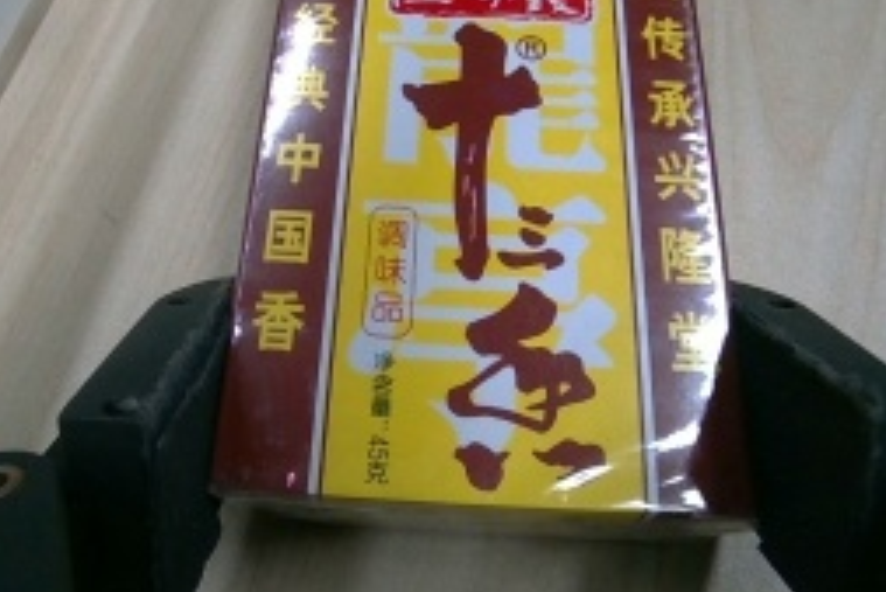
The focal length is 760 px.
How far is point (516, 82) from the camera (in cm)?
8.8
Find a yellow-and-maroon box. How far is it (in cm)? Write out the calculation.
Pixel: (481, 292)
Edges: (253, 194), (712, 194)
Size in pixels = 712 − 253 = 459 px
Physical size ≈ 5.0 cm
Depth = focal length × physical size ÷ size in pixels = 760 × 5.0 ÷ 459 = 8.3 cm
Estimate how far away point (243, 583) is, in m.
0.10
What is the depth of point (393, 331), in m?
0.08
